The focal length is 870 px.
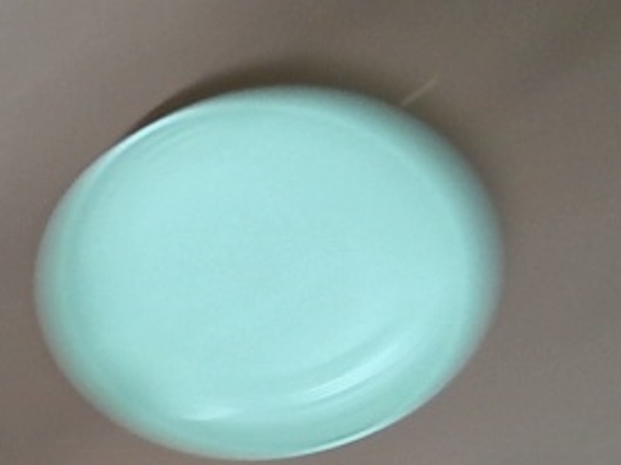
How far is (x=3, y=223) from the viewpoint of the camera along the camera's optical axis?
0.399 meters

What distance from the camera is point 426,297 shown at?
42.2 centimetres

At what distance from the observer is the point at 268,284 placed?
0.419 meters

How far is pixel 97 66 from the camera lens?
0.365 m

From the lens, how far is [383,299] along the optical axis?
42.8 cm

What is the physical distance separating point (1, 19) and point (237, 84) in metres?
0.101

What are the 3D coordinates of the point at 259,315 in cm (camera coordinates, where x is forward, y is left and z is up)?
(42.8, 2.6, -4.1)

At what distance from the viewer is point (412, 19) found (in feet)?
1.204

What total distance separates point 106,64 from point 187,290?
114 mm

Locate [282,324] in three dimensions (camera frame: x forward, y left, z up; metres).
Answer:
(0.431, 0.015, -0.046)

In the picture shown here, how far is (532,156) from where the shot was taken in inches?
15.83

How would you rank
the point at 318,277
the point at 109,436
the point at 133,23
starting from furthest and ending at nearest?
1. the point at 109,436
2. the point at 318,277
3. the point at 133,23

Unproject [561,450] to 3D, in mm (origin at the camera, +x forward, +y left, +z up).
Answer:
(495, -136, -121)

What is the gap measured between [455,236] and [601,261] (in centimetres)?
8.0

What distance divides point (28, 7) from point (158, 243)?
0.385ft

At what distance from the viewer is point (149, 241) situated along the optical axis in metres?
0.399

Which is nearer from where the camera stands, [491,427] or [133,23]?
[133,23]

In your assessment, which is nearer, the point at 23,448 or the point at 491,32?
the point at 491,32

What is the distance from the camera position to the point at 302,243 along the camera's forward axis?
1.341 feet

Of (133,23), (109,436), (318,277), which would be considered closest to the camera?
(133,23)

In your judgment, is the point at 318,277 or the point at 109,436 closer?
the point at 318,277

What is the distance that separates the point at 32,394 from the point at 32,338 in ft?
0.127

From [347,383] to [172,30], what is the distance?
19.8 cm
